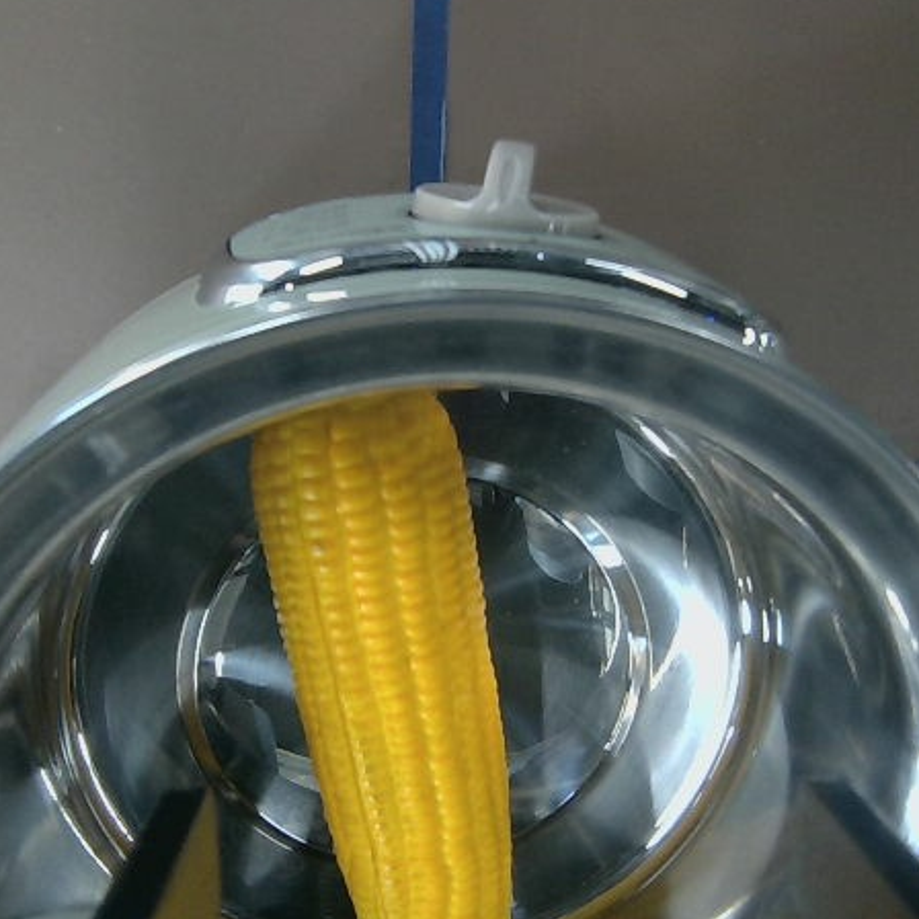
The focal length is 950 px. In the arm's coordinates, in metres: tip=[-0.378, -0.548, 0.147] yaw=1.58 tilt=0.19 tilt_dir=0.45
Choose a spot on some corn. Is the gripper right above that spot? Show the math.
Corn: at (362, 497)
Going straight down, the gripper lands at: (457, 648)
Offset right in the picture ~ -0.021 m
Offset up in the picture ~ 0.039 m
Picture right, in the arm's axes = (cos(yaw), sin(yaw)) = (cos(1.58), sin(1.58)) = (-0.009, 1.000)
Picture up, in the arm's axes = (-sin(yaw), cos(yaw)) = (-1.000, -0.009)
Move = offset right * picture right + offset up * picture up = -0.021 * (-0.009, 1.000) + 0.039 * (-1.000, -0.009) = (-0.039, -0.021) m
Goal = tip + move = (-0.378, -0.548) + (-0.039, -0.021) = (-0.417, -0.569) m
Distance to move = sqrt((-0.039)**2 + (-0.021)**2) = 0.044 m
Lined up (within 0.02 m)? 0.044 >= 0.02, so no
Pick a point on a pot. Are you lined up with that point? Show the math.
Pot: at (743, 610)
Going straight down, the gripper lands at: (457, 648)
Offset right in the picture ~ 0.081 m
Offset up in the picture ~ -0.009 m, after correcting for the viewing angle (in raw pixels, the point is above the landing spot)
Picture right, in the arm's axes = (cos(yaw), sin(yaw)) = (cos(1.58), sin(1.58)) = (-0.009, 1.000)
Picture up, in the arm's axes = (-sin(yaw), cos(yaw)) = (-1.000, -0.009)
Move = offset right * picture right + offset up * picture up = 0.081 * (-0.009, 1.000) + (-0.009) * (-1.000, -0.009) = (0.008, 0.081) m
Goal = tip + move = (-0.378, -0.548) + (0.008, 0.081) = (-0.370, -0.467) m
Distance to move = sqrt(0.008**2 + 0.081**2) = 0.081 m
Lined up (within 0.02 m)? 0.081 >= 0.02, so no
